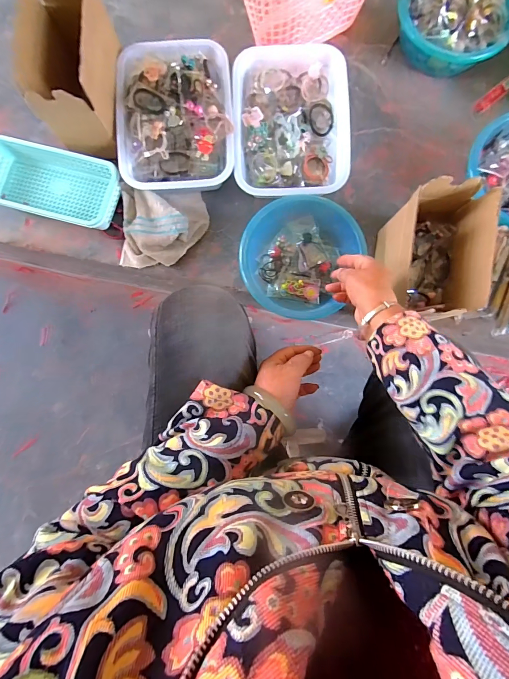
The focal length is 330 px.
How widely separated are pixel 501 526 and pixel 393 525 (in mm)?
96

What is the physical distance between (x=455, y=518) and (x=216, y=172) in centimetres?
62.0

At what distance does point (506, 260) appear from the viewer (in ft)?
1.93

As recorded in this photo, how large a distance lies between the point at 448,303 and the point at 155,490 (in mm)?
516

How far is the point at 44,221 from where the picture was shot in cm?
67.6

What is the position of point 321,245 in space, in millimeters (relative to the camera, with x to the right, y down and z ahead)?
(129, -183, 642)

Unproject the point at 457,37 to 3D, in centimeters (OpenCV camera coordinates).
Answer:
(38.0, -56.6, 62.3)

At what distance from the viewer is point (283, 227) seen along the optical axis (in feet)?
2.13

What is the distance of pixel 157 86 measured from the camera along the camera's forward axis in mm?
596

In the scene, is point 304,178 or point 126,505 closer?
point 126,505

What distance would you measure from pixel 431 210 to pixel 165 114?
49.4 cm

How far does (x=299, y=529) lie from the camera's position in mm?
224

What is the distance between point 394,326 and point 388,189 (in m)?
0.44

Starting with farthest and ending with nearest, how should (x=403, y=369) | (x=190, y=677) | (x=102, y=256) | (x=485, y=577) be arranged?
(x=102, y=256)
(x=403, y=369)
(x=485, y=577)
(x=190, y=677)

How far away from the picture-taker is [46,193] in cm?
66.2

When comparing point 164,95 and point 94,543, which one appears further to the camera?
point 164,95

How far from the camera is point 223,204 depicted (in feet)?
2.21

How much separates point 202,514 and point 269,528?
50 millimetres

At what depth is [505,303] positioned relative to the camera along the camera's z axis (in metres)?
0.59

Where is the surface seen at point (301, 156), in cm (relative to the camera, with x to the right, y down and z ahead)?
(8.9, -34.7, 62.9)

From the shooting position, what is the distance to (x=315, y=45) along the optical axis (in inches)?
24.68

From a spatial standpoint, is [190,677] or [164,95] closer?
[190,677]

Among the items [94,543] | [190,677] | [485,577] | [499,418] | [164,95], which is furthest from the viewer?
[164,95]
